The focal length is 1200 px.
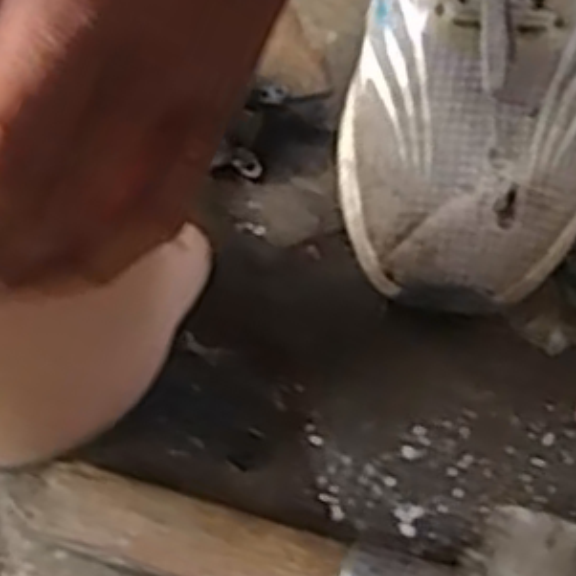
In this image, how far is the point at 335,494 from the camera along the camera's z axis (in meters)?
0.45

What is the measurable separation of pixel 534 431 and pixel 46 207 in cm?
26.2

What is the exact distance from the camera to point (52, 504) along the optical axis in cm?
42.9

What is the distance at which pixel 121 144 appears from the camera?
10.09 inches

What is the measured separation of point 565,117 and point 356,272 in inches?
3.86

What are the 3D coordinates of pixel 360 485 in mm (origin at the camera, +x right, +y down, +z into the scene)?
(28, 74, 449)

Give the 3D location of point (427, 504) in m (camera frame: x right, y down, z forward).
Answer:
(0.053, 0.081, 0.446)

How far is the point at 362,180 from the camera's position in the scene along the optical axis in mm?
455

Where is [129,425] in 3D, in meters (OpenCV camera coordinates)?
(-0.060, 0.052, 0.453)

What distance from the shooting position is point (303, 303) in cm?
47.7

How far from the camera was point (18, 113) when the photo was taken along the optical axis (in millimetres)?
231

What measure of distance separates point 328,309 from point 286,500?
0.08 meters

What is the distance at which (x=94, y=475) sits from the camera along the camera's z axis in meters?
0.44

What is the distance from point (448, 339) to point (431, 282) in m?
0.04

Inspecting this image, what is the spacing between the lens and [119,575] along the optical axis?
0.44m

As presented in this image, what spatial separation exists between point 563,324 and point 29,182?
27.9cm

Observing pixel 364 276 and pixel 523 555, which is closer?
pixel 523 555

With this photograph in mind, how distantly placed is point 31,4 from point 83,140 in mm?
27

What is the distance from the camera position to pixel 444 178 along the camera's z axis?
0.44 meters
